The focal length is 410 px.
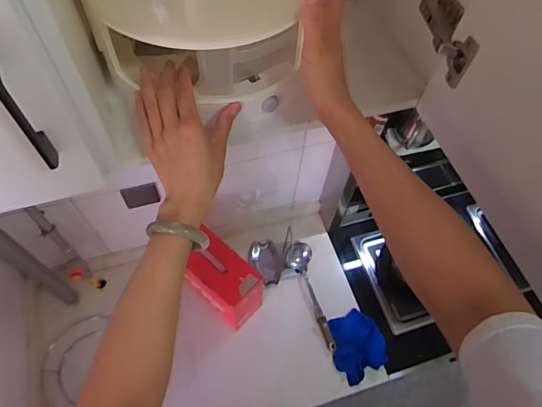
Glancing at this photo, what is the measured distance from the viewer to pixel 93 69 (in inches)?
19.27

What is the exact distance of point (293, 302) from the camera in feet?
4.240

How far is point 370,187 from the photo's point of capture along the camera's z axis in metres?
0.439

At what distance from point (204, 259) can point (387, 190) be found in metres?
0.709

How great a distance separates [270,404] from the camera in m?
1.176

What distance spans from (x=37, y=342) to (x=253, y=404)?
639mm

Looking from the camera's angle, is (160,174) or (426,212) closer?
(426,212)

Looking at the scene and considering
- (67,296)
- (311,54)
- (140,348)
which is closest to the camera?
(140,348)

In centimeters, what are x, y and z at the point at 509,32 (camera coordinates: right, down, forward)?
(29.4, -21.0, 50.7)

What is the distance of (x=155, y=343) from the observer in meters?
0.393

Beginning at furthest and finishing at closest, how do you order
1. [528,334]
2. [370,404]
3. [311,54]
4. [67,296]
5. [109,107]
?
[370,404], [67,296], [109,107], [311,54], [528,334]

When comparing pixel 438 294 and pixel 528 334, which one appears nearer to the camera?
pixel 528 334

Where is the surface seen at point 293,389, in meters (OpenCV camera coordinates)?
(0.064, 0.539, 1.194)

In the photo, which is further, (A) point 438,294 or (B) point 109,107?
(B) point 109,107

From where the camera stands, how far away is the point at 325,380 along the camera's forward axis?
120.6 cm

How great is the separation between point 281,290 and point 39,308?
0.724 metres

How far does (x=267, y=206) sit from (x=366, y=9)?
0.885m

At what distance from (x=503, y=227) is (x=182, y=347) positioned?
979mm

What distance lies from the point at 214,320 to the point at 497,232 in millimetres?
934

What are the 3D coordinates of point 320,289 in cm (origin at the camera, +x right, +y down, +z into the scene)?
(15.6, 27.4, 130.9)

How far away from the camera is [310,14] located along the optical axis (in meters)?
0.412

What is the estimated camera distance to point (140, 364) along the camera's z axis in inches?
15.02

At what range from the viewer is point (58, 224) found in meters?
1.114
